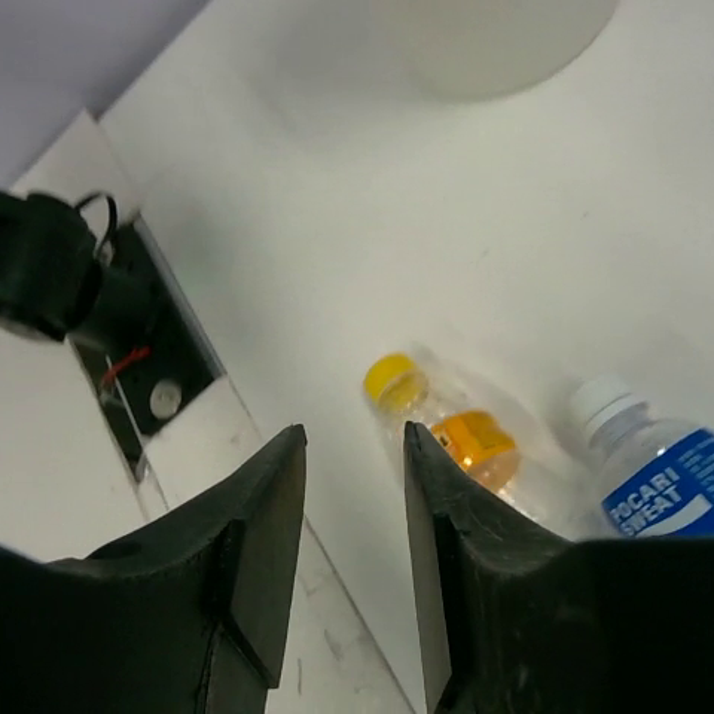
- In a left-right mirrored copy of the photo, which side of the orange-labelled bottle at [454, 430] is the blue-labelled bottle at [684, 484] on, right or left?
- left
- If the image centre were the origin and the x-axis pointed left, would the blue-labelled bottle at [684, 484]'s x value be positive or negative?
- negative
